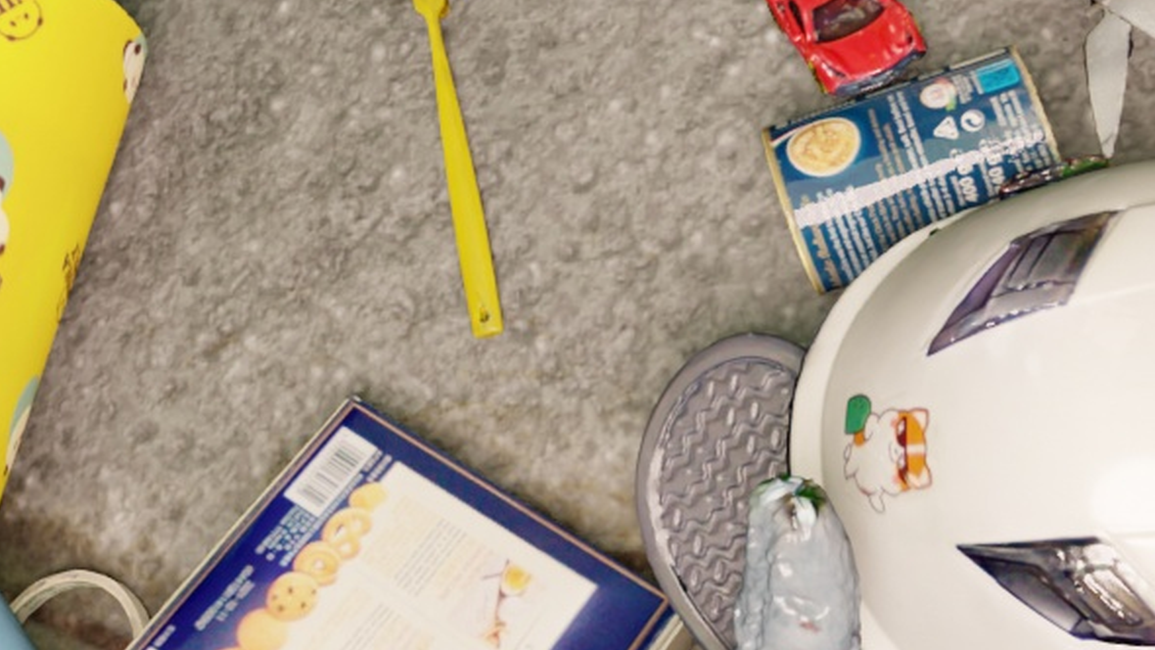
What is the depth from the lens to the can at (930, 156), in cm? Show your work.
Opposite edges: (785, 216), (1049, 121)
Real span parallel to the image plane ≈ 11.7 cm
Span in the image = √((1049 - 785)² + (216 - 121)²) = 281 px
Focal length ≈ 1800 px
Distance = focal length × real span / span in the image = 1800 × 11.7 / 281 = 74.9 cm
